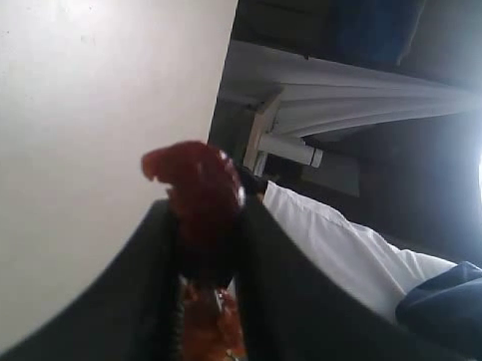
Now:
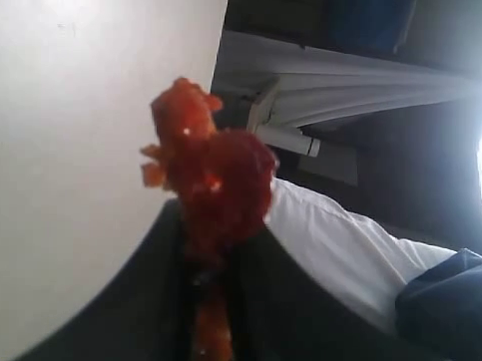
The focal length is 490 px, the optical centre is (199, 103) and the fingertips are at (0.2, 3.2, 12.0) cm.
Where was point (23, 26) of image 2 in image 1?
[49, 38]
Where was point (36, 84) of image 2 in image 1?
[58, 92]
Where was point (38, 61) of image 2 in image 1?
[61, 71]
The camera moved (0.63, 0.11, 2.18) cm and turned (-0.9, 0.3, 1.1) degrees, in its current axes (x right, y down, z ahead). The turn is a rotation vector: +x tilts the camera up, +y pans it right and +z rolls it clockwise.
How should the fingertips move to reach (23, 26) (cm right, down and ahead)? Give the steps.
In image 1: (49, 38)
Lens distortion: small
With the camera's turn undone = (49, 38) rotated by (0.9, -0.3, -1.1) degrees = (45, 33)
Shift in x = 45 - 23 = 22 px
Pixels from centre = 45 - 199 = -154 px
Depth = (focal length * move right - pixels from centre * move ahead) / shift = (490 * 0.63 - (-154) * 2.18) / 22 = (308.7 - (-335.72)) / 22 = 644.42 / 22 = 29.3 cm
Right of the camera = (x - centre x) * depth / focal length = (23 - 199) * 29.3 / 490 = -10.5 cm
Down from the camera = (y - centre y) * depth / focal length = (26 - 103) * 29.3 / 490 = -4.6 cm
Offset = (right, down, depth) - fingertips = (-10.5, -4.6, 29.3) - (0.2, 3.2, 12.0) = (-10.7, -7.8, 17.3) cm
If I closed now, would that point be between the fingertips? no
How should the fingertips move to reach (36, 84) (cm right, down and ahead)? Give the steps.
In image 1: (58, 92)
Lens distortion: small
With the camera's turn undone = (58, 92) rotated by (0.9, -0.3, -1.1) degrees = (55, 87)
Shift in x = 55 - 36 = 19 px
Pixels from centre = 55 - 199 = -144 px
Depth = (focal length * move right - pixels from centre * move ahead) / shift = (490 * 0.63 - (-144) * 2.18) / 19 = (308.7 - (-313.92)) / 19 = 622.62 / 19 = 32.8 cm
Right of the camera = (x - centre x) * depth / focal length = (36 - 199) * 32.8 / 490 = -10.9 cm
Down from the camera = (y - centre y) * depth / focal length = (84 - 103) * 32.8 / 490 = -1.3 cm
Offset = (right, down, depth) - fingertips = (-10.9, -1.3, 32.8) - (0.2, 3.2, 12.0) = (-11.1, -4.5, 20.8) cm
If I closed now, would that point be between the fingertips? no
